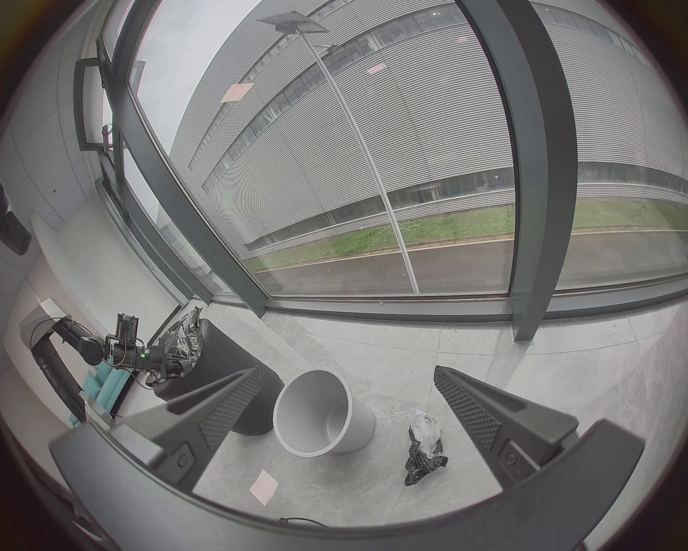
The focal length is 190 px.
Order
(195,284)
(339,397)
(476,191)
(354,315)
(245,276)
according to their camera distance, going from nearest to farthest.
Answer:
(476,191) < (339,397) < (354,315) < (245,276) < (195,284)

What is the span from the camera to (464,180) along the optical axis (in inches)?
14.71

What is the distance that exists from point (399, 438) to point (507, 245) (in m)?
0.64

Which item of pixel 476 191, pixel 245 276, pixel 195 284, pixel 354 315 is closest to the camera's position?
pixel 476 191

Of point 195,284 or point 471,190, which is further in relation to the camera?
point 195,284

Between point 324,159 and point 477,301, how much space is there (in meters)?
0.68

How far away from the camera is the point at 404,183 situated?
1.480 feet

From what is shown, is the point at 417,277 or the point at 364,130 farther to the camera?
the point at 417,277

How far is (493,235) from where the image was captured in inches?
16.63

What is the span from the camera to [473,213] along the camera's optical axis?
41.6cm

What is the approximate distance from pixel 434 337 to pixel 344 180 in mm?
594

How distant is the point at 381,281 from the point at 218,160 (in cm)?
85.0

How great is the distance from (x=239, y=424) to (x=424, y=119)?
1.08m

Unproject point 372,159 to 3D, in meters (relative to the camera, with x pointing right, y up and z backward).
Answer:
(0.077, 0.309, -0.437)

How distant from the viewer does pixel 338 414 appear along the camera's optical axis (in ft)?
1.80

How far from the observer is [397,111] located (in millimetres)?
329

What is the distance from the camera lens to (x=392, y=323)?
2.361 ft

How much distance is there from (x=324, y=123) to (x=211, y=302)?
2.34 meters

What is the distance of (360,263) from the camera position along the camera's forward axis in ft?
2.34

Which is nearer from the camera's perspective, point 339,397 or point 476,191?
point 476,191

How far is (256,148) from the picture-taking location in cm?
51.9

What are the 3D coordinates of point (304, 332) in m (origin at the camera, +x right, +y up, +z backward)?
(-0.205, -0.287, -0.917)

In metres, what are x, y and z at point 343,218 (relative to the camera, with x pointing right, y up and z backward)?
(-0.001, 0.195, -0.602)
